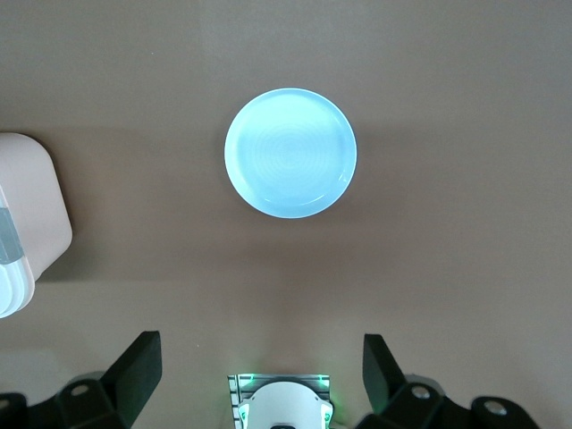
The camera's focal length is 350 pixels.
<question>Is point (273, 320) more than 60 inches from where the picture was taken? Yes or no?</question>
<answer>No</answer>
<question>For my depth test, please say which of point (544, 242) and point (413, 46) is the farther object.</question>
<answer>In terms of distance to the camera, between point (544, 242) and point (413, 46) the larger belongs to point (544, 242).</answer>
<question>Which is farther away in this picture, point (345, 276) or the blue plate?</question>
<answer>Depth comparison of point (345, 276) and the blue plate: the farther is point (345, 276).</answer>
